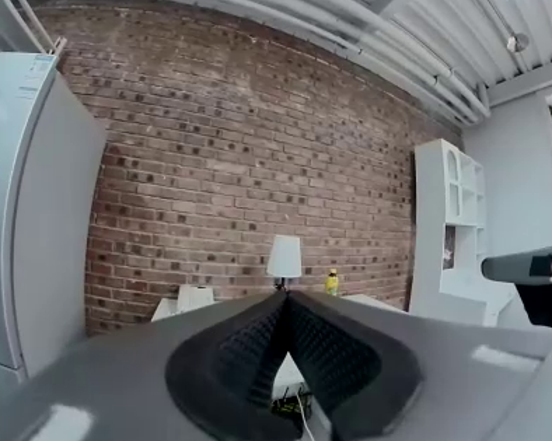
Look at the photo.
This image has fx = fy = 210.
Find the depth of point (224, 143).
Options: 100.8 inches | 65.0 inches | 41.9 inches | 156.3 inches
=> 41.9 inches
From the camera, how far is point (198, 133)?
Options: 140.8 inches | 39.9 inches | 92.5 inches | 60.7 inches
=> 39.9 inches
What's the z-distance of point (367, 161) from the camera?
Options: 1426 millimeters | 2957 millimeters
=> 1426 millimeters
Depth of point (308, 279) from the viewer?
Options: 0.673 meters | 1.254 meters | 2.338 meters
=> 1.254 meters
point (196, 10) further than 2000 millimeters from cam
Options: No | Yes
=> No
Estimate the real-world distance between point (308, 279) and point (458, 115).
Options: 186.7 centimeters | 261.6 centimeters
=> 261.6 centimeters
